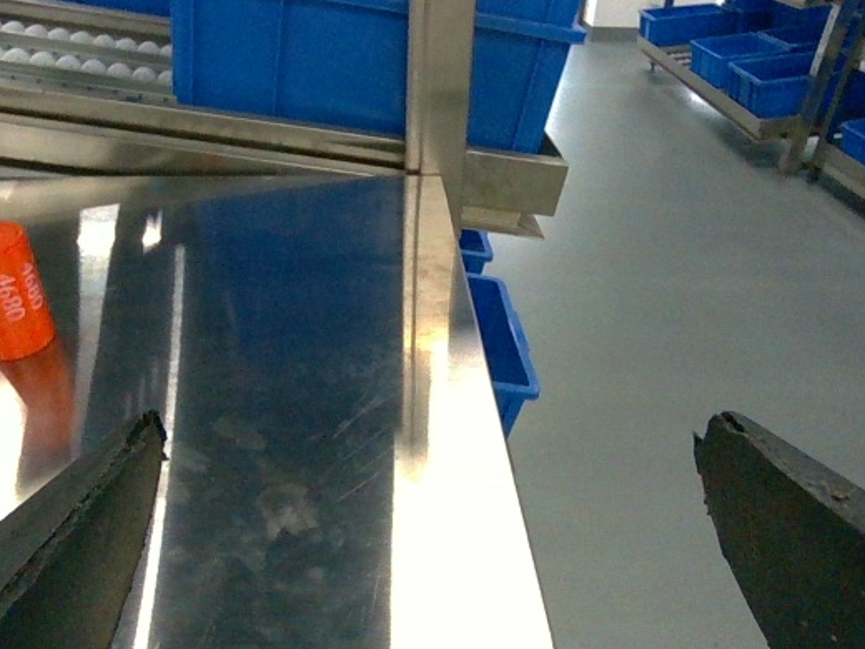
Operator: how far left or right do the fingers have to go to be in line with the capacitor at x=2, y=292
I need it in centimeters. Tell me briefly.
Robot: The off-center distance of the capacitor at x=2, y=292 from the gripper centerline is 24.4 centimeters left.
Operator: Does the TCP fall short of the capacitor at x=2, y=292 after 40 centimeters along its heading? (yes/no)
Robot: no
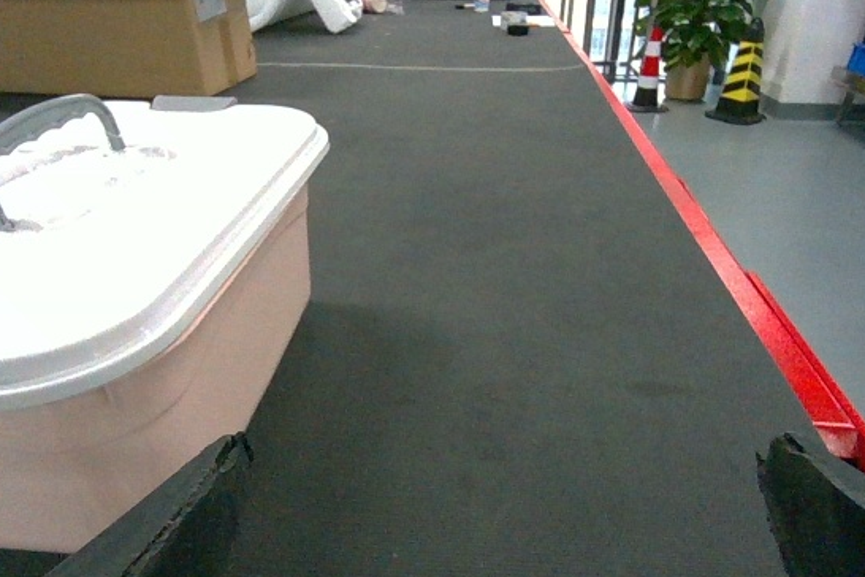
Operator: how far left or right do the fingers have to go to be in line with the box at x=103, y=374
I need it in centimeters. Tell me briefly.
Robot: The off-center distance of the box at x=103, y=374 from the gripper centerline is 13.6 centimeters left.
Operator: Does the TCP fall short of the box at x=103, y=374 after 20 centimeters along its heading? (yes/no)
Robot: no
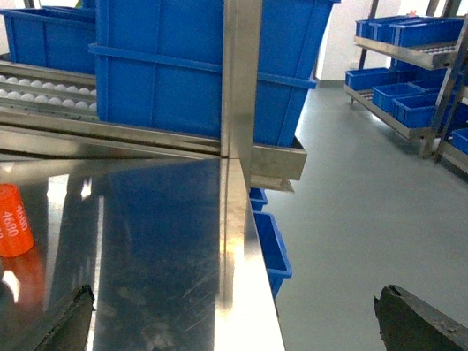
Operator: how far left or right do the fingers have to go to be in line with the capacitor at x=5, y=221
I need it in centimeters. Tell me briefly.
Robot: The off-center distance of the capacitor at x=5, y=221 from the gripper centerline is 24.6 centimeters left.
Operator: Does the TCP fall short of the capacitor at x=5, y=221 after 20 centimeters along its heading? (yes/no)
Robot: yes
